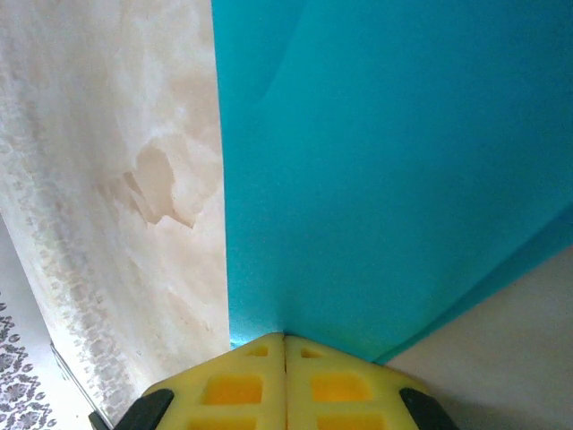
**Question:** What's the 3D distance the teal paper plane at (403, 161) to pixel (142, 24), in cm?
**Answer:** approximately 8.1 centimetres

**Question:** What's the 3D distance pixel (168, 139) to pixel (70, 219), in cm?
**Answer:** approximately 15.7 centimetres

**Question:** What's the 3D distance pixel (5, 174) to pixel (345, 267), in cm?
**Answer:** approximately 40.4 centimetres

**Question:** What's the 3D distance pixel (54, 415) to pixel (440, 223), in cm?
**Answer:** approximately 79.4 centimetres

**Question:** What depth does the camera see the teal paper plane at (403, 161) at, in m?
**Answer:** approximately 0.056 metres

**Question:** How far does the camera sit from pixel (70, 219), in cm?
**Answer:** approximately 22.1 centimetres

